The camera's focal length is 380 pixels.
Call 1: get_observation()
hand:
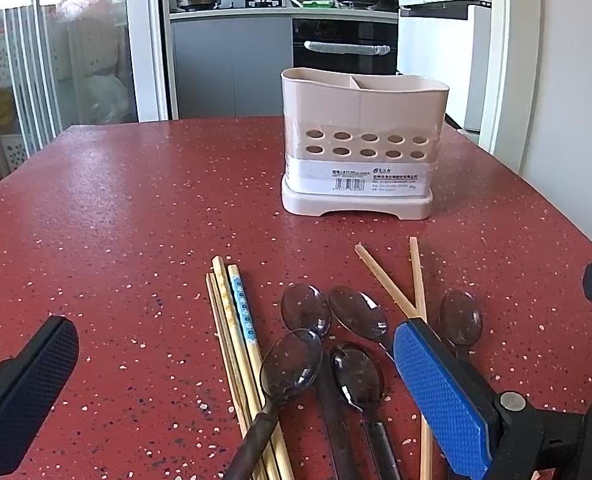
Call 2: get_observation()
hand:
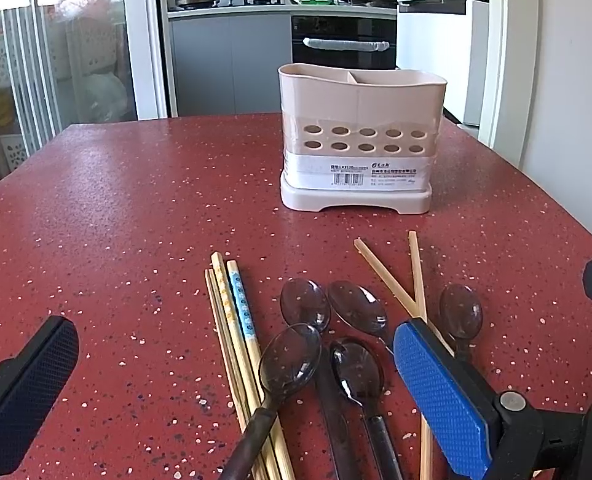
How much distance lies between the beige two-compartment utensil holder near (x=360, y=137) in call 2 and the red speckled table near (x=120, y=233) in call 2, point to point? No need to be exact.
Around 9 inches
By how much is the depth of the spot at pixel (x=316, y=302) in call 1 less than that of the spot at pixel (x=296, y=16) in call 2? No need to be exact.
60 inches
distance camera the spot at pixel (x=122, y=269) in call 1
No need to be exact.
Around 11 inches
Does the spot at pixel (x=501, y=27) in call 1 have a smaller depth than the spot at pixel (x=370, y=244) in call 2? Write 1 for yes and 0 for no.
0
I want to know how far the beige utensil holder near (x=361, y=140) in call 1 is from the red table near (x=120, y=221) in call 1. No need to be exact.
Around 10 inches
